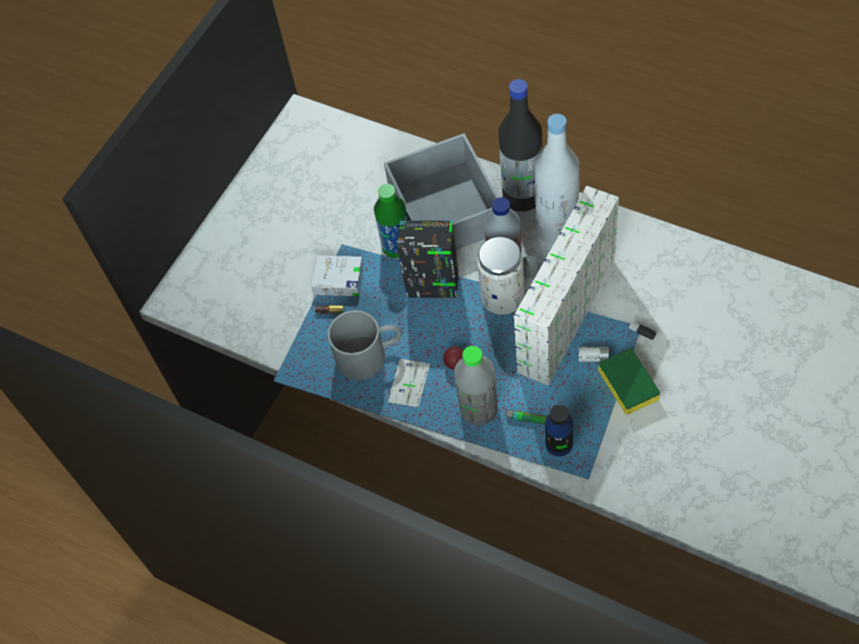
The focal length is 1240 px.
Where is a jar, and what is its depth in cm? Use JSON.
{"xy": [500, 275], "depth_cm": 208.1}
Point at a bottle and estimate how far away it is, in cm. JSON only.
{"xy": [519, 149], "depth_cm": 214.5}
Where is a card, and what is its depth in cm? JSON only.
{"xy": [409, 383], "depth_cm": 213.0}
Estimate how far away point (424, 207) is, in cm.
232.0
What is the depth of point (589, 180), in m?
3.218
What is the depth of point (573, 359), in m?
2.127
